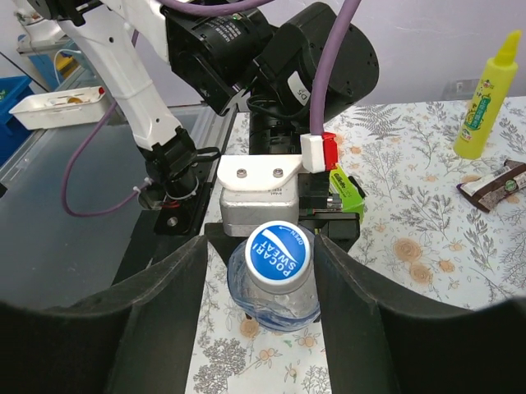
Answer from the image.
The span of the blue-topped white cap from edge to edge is 28 millimeters.
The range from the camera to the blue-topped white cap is 142 millimeters.
